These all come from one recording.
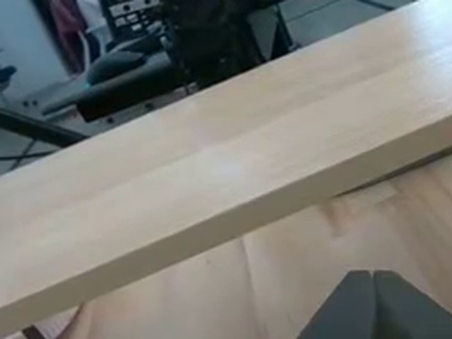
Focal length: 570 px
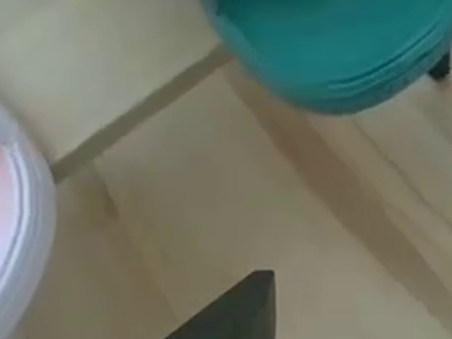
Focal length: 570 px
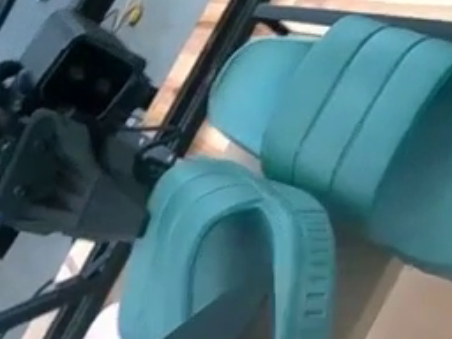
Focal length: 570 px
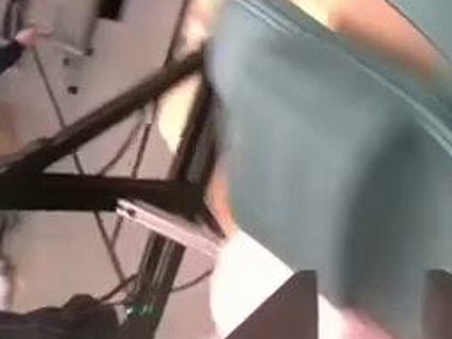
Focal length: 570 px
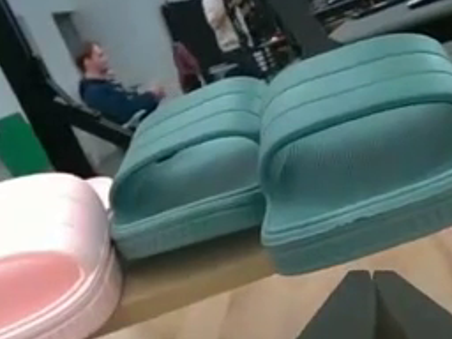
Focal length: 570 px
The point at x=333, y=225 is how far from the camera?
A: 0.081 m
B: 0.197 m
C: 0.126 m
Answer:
B: 0.197 m
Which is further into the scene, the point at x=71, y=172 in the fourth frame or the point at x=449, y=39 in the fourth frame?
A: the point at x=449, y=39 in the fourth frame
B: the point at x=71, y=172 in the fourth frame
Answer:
B: the point at x=71, y=172 in the fourth frame
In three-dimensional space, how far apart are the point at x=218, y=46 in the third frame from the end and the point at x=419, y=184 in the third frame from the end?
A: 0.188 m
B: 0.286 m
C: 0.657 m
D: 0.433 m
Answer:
C: 0.657 m
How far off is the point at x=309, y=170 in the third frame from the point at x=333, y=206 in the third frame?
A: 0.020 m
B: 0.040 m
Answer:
A: 0.020 m
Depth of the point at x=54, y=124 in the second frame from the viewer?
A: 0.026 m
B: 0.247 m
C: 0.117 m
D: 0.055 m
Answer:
B: 0.247 m
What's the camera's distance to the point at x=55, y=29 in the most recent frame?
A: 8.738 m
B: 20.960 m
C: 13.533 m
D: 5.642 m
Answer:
D: 5.642 m
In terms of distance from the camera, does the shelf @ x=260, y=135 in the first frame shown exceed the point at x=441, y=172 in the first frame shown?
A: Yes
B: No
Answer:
B: No
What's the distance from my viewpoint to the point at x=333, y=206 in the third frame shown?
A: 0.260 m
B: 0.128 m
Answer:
A: 0.260 m
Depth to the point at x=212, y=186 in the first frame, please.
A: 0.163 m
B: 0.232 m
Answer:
B: 0.232 m
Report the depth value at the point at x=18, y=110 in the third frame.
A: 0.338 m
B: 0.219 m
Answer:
A: 0.338 m
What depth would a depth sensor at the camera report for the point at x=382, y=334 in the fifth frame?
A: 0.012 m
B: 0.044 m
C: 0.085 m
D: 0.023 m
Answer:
C: 0.085 m
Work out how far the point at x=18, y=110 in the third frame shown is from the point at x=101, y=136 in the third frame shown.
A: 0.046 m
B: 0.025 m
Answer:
A: 0.046 m
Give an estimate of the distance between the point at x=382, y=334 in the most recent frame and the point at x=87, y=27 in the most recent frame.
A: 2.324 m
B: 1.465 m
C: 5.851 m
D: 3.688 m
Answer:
C: 5.851 m
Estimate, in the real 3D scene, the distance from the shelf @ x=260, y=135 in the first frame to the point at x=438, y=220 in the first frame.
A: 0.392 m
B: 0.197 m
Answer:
B: 0.197 m
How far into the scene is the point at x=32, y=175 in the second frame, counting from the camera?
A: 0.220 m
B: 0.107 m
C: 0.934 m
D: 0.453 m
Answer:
A: 0.220 m
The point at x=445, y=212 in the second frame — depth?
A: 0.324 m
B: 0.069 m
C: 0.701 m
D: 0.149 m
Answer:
A: 0.324 m
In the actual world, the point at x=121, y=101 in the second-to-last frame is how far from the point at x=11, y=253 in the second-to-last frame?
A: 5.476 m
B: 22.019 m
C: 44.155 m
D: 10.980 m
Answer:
A: 5.476 m
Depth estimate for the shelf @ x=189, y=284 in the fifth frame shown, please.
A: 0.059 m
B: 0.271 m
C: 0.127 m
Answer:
B: 0.271 m
